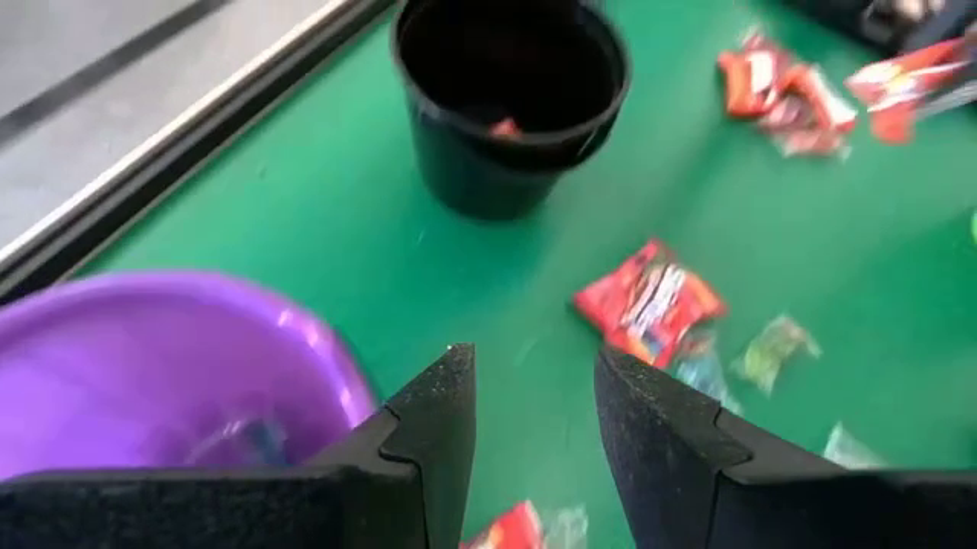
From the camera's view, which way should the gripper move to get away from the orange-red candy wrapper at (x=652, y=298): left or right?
Left.
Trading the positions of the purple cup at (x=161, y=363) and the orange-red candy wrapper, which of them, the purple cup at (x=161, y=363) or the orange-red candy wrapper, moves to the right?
The purple cup.
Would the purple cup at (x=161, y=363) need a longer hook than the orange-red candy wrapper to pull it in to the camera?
No.
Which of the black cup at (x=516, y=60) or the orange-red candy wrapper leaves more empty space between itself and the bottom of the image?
The black cup.
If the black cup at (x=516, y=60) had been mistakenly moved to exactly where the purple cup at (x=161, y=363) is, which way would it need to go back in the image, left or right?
Right.
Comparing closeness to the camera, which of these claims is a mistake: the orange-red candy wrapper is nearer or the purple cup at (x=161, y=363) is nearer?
The orange-red candy wrapper is nearer.
